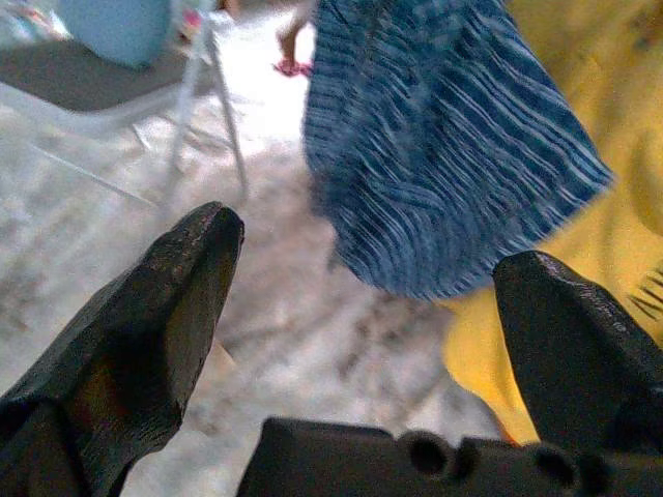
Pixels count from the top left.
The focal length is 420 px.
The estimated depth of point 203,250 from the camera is 7.5 cm.
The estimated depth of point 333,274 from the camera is 107.1 cm.
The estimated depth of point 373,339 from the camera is 95.9 cm.
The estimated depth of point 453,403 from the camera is 88.1 cm.
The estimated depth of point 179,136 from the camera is 87.8 cm.
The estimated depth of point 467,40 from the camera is 30.0 cm.
